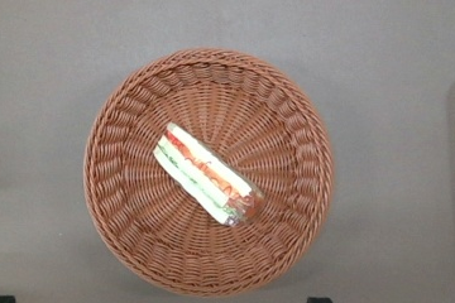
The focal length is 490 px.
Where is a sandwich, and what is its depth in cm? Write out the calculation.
Position in the image: (207, 174)
Edges: (189, 193), (218, 158)
Size in the image = sqrt((218 - 189)^2 + (193 - 158)^2) = 45 px
Physical size: about 5.1 cm
Depth = focal length * physical size / size in the image = 490 * 5.1 / 45 = 55.5 cm
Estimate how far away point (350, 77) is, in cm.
61.6
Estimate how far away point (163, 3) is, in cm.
61.9
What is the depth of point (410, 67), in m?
0.612
